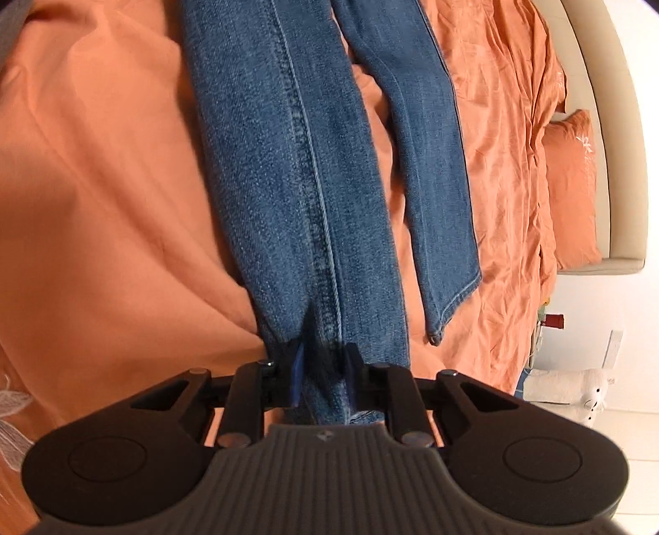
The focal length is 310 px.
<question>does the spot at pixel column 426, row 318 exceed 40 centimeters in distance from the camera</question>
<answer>no</answer>
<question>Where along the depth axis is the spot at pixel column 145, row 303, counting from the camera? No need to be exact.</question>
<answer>11 centimeters</answer>
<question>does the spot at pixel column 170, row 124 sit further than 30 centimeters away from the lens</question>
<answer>no</answer>
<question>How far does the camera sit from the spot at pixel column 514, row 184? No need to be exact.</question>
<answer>53 centimeters</answer>
